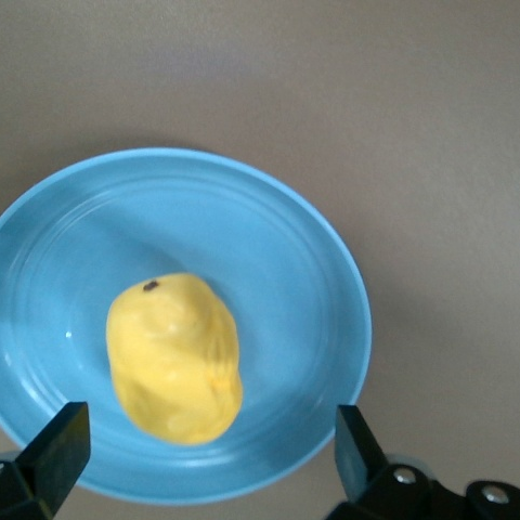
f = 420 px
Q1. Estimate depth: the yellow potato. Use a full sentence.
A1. In this image, the depth of the yellow potato is roughly 173 millimetres.

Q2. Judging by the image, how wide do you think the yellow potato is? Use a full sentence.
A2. The yellow potato measures 58 millimetres across.

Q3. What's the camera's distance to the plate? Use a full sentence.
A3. In this image, the depth of the plate is roughly 201 millimetres.

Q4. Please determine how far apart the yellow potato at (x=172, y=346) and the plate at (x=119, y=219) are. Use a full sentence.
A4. The distance of the yellow potato at (x=172, y=346) from the plate at (x=119, y=219) is about 69 millimetres.

